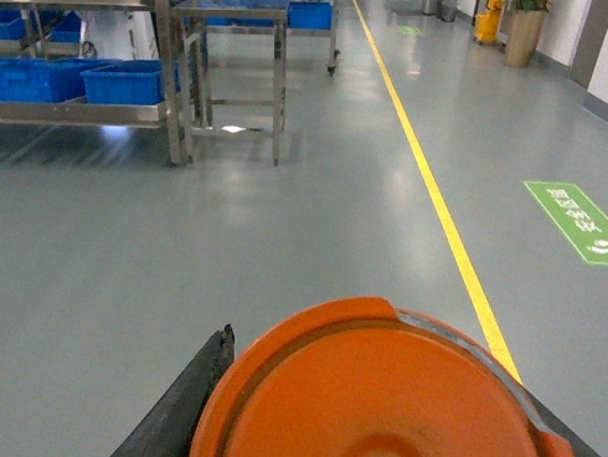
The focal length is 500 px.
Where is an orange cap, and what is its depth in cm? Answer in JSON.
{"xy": [374, 421], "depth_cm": 6.5}
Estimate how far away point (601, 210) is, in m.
2.35
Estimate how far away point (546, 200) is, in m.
2.42
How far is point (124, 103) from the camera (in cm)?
239.8
